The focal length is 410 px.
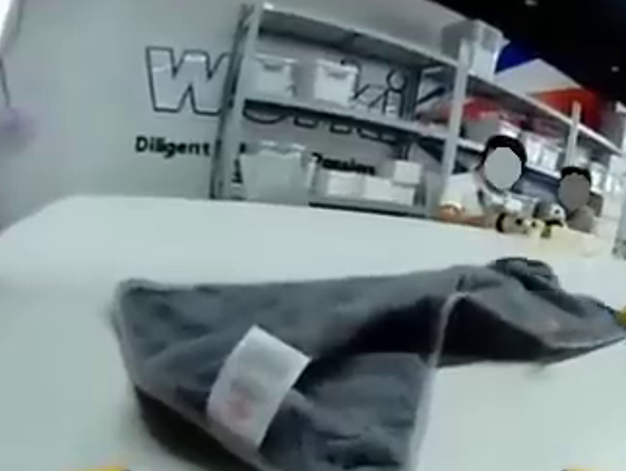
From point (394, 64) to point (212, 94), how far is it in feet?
4.81

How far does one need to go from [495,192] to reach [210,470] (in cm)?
198.5

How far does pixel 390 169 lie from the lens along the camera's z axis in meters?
2.80

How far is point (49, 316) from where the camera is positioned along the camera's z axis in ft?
1.01

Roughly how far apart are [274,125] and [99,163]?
1.26 metres

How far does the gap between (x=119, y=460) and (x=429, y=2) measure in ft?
12.76

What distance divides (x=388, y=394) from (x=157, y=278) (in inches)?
12.24

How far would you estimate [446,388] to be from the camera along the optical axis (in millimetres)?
276

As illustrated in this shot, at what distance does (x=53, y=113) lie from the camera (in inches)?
87.07

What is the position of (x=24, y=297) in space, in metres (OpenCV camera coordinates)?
(-0.299, 0.050, 0.338)

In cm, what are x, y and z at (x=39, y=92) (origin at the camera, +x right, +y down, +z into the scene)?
(-181.0, -99.7, 211.9)

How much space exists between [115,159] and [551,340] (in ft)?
9.02

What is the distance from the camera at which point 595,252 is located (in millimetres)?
1364

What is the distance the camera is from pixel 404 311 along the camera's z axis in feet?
1.01

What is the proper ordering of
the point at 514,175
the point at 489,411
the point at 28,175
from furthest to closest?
the point at 28,175 > the point at 514,175 > the point at 489,411

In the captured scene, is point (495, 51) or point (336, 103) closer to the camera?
point (336, 103)

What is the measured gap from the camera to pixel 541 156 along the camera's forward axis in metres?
3.25

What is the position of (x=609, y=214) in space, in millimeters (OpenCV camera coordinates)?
(3741, -404, 4203)

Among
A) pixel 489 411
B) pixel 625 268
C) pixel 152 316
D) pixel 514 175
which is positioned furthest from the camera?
pixel 514 175

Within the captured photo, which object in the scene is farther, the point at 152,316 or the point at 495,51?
the point at 495,51

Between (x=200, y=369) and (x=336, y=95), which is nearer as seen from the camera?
(x=200, y=369)

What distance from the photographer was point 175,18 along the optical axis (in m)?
2.44

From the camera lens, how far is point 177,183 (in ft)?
8.93
